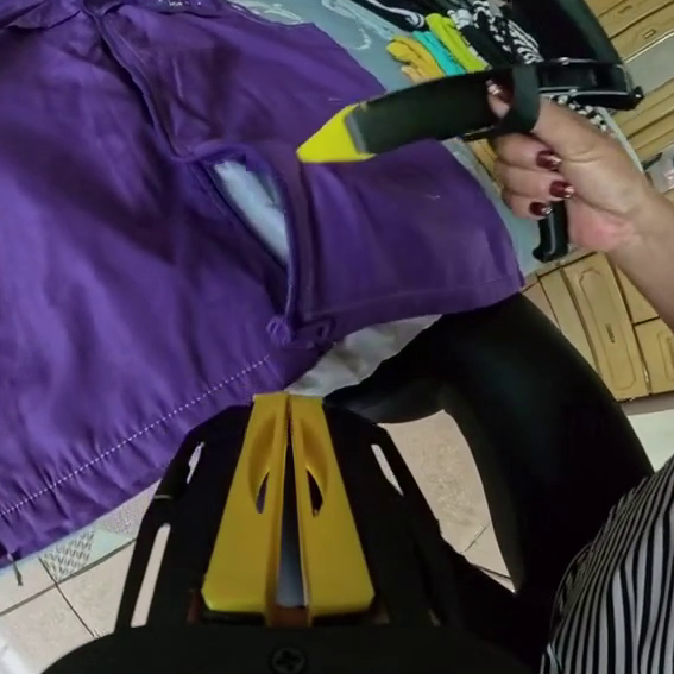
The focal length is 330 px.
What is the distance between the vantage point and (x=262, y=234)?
28.7 centimetres

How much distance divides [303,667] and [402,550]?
3.5 cm

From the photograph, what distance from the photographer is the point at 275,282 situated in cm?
27.4

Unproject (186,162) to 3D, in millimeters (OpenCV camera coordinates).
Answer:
(-131, -169, 272)

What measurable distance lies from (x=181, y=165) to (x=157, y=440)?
0.244m

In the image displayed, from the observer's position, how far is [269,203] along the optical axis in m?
0.291

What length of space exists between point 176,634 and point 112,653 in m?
0.013

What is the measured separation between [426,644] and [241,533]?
0.152ft

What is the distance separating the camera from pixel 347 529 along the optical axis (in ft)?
0.227

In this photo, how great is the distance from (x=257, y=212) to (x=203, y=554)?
28.6 centimetres

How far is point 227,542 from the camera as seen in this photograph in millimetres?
61

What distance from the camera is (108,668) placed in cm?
2.7

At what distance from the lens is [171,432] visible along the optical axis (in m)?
0.192

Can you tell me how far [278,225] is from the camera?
0.288 m

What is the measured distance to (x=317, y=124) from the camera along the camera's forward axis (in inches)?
14.85

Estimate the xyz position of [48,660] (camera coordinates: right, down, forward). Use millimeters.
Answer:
(-783, 846, 368)

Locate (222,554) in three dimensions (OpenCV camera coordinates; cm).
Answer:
(-2.4, 4.6, 5.8)
